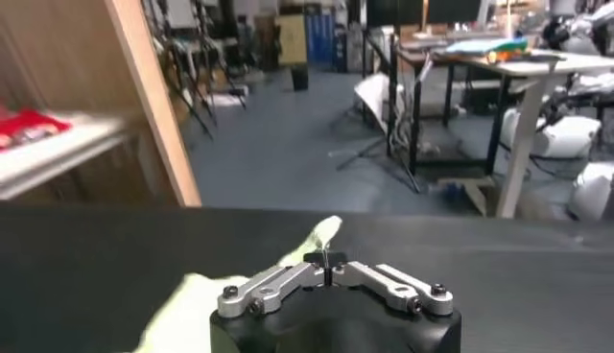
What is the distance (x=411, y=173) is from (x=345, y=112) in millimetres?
1688

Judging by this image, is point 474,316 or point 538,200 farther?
point 538,200

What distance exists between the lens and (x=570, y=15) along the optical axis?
6.060ft

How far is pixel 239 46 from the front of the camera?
19.737ft

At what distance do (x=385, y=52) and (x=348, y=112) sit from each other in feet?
2.439

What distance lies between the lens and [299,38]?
22.907ft

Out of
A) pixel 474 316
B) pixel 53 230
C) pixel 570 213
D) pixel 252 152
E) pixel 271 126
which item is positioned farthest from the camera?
pixel 271 126

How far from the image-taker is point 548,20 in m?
1.995

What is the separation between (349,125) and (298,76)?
220.7cm

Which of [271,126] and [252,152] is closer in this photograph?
[252,152]

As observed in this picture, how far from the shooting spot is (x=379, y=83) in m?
3.068

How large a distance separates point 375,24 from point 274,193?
1196 millimetres

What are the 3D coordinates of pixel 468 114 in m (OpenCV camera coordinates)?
(1.641, -0.688, 3.218)

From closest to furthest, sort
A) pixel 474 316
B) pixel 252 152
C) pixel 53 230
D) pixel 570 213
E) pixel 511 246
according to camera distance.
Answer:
pixel 474 316
pixel 511 246
pixel 53 230
pixel 570 213
pixel 252 152

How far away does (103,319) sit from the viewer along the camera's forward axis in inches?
10.63

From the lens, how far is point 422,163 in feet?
7.019

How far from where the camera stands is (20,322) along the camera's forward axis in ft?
0.903

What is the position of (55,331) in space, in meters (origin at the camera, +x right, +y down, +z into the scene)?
(-0.214, 0.126, 0.264)

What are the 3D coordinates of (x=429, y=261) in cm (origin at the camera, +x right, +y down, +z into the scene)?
(11.5, 7.6, 30.0)

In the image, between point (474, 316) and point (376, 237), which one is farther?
point (376, 237)

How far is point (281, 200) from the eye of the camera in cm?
203.4

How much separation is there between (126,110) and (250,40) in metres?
5.622

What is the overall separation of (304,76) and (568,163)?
382.5 centimetres
